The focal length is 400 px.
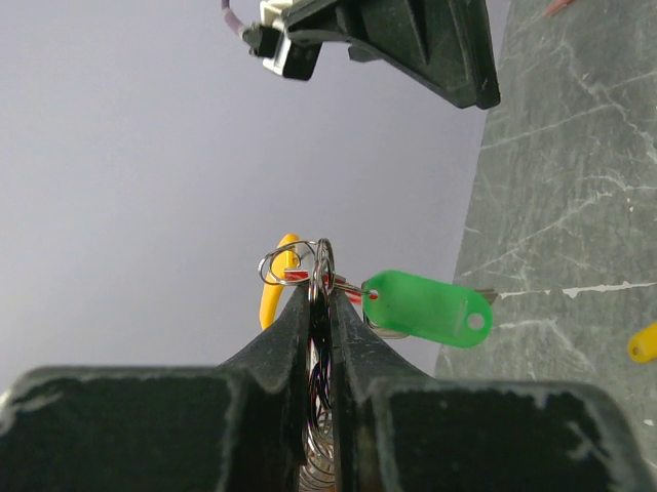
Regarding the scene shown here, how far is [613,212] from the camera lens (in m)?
0.364

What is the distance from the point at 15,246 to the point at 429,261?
2.138 ft

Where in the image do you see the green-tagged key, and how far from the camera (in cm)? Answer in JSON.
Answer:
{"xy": [426, 308], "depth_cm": 16.3}

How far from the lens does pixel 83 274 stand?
609 mm

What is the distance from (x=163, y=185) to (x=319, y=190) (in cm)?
25.3

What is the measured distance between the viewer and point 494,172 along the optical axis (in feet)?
2.083

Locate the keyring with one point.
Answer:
(295, 261)

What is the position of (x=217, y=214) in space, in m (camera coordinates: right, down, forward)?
(-0.180, -0.055, 0.654)

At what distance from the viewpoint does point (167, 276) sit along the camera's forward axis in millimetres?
629

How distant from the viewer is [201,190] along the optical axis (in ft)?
2.145

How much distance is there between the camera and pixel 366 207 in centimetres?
69.2

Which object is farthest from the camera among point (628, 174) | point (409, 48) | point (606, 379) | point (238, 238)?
point (238, 238)

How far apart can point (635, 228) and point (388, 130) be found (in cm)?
45.3

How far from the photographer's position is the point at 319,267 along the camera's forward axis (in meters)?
0.141

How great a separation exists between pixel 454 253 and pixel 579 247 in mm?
309

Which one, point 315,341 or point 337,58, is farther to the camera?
point 337,58

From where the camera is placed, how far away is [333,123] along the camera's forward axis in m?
0.703

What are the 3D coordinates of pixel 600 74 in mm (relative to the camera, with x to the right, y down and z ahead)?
(301, -193, 439)

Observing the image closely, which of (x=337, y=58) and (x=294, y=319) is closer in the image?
(x=294, y=319)
